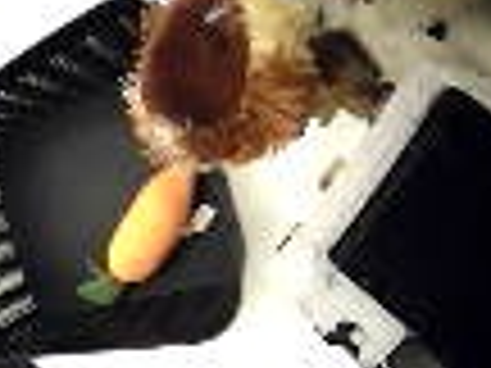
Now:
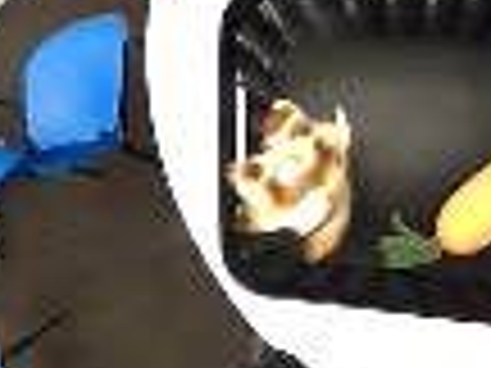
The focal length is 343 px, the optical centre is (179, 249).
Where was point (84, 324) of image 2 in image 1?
out of view
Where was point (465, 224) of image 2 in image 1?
[117, 258]
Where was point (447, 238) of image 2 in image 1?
[122, 271]
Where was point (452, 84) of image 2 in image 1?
[105, 131]
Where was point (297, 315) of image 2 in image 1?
[71, 357]
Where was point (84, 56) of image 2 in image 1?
out of view
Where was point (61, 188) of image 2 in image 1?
out of view
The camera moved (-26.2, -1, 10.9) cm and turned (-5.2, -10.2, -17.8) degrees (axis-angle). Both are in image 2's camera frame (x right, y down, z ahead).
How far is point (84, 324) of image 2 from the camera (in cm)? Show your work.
Match in image 1: out of view, so can't triangulate
Depth by eye: about 192.8 cm
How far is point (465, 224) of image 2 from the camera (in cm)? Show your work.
Match in image 1: (117, 258)
Lens distortion: too large to triangulate
Depth by eye: about 26.0 cm
